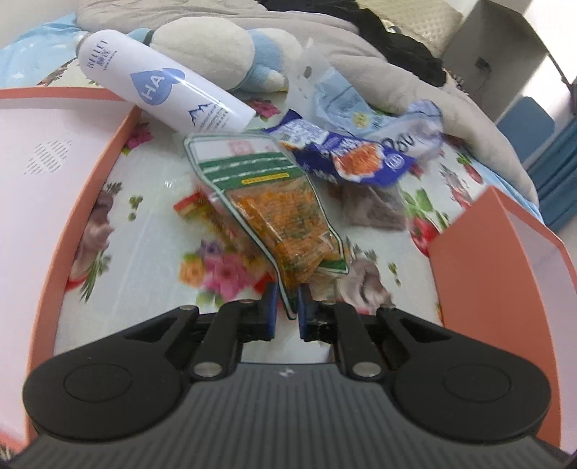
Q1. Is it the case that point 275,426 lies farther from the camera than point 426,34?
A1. no

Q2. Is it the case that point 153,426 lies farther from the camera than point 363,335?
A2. no

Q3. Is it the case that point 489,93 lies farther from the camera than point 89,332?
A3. yes

